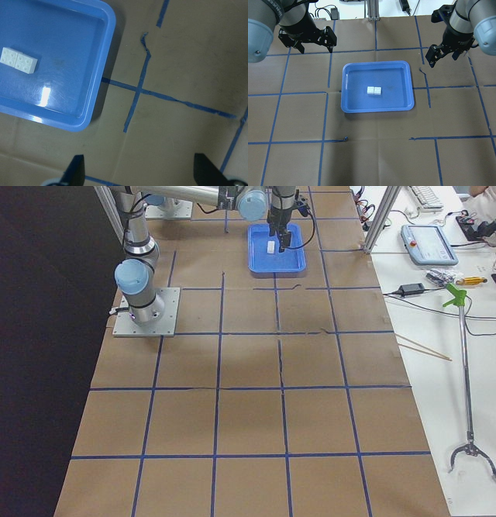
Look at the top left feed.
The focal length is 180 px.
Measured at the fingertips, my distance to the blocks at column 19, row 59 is 33.4 cm.
